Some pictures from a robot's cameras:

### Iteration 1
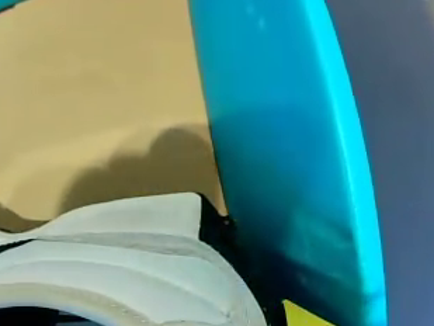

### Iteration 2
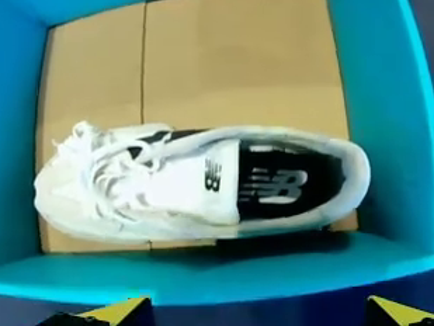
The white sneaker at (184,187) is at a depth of 0.192 metres.
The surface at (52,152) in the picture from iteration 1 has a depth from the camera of 0.180 metres.
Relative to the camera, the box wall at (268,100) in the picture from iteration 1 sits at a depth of 0.108 metres.
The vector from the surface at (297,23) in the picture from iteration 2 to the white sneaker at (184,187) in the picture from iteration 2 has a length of 0.227 metres.
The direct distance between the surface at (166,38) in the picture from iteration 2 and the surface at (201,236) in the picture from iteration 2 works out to 0.227 metres.
